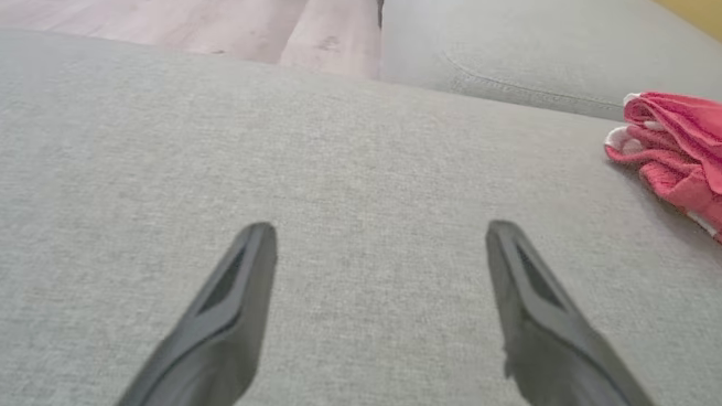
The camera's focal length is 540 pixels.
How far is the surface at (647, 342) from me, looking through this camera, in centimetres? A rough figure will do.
21cm.
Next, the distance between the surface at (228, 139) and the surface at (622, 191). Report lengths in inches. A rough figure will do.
9in.
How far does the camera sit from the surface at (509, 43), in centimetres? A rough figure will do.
64cm.
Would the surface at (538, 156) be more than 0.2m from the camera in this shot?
Yep.
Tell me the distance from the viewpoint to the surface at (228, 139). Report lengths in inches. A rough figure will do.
11in.
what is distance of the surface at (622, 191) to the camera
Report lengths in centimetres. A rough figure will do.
31cm.
